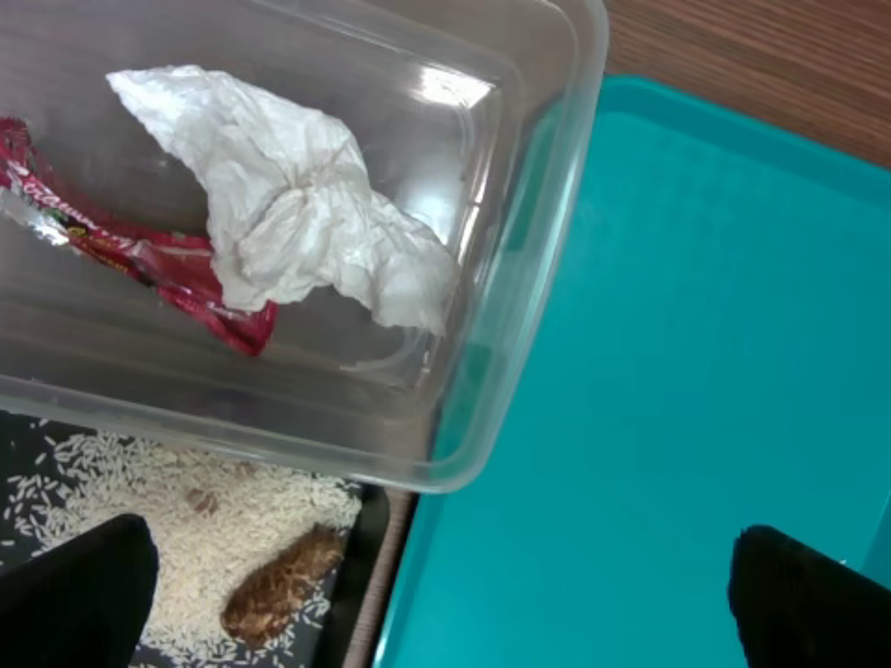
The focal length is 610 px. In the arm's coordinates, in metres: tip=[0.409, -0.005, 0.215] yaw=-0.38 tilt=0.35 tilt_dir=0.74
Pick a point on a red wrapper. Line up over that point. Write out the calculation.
Red wrapper: at (166, 258)
Spot straight below the gripper: (375, 341)
Gap right in the image ≈ -0.090 m
Gap up in the image ≈ 0.042 m
Image right, in the arm's axes = (cos(yaw), sin(yaw)) = (cos(-0.38), sin(-0.38)) = (0.929, -0.371)
Image up, in the arm's axes = (-sin(yaw), cos(yaw)) = (0.371, 0.929)
Move = gap right · image right + gap up · image up = -0.090 · (0.929, -0.371) + 0.042 · (0.371, 0.929) = (-0.068, 0.072) m
Target = tip + move = (0.409, -0.005) + (-0.068, 0.072) = (0.341, 0.067) m
Distance to move = √((-0.068)² + 0.072²) = 0.099 m
Lined up before moving (within 0.02 m)? 0.099 ≥ 0.02, so no
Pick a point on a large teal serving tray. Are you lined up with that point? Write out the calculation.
Large teal serving tray: at (787, 288)
Spot straight below the gripper: (375, 341)
Gap right in the image ≈ 0.233 m
Gap up in the image ≈ 0.027 m
Image right, in the arm's axes = (cos(yaw), sin(yaw)) = (cos(-0.38), sin(-0.38)) = (0.929, -0.371)
Image up, in the arm's axes = (-sin(yaw), cos(yaw)) = (0.371, 0.929)
Move = gap right · image right + gap up · image up = 0.233 · (0.929, -0.371) + 0.027 · (0.371, 0.929) = (0.226, -0.061) m
Target = tip + move = (0.409, -0.005) + (0.226, -0.061) = (0.635, -0.066) m
Distance to move = √(0.226² + (-0.061)²) = 0.234 m
Lined up (within 0.02 m)? 0.234 ≥ 0.02, so no
